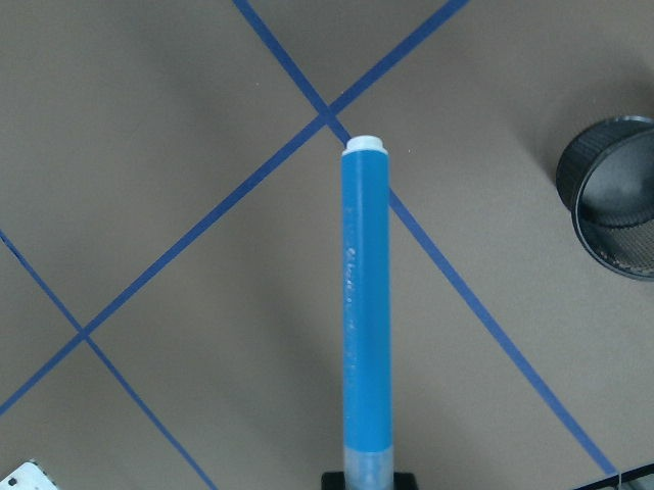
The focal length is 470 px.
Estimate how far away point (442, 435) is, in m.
0.460
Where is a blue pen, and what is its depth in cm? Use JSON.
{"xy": [364, 163], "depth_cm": 14.1}
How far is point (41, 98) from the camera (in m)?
0.481
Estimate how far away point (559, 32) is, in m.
0.330
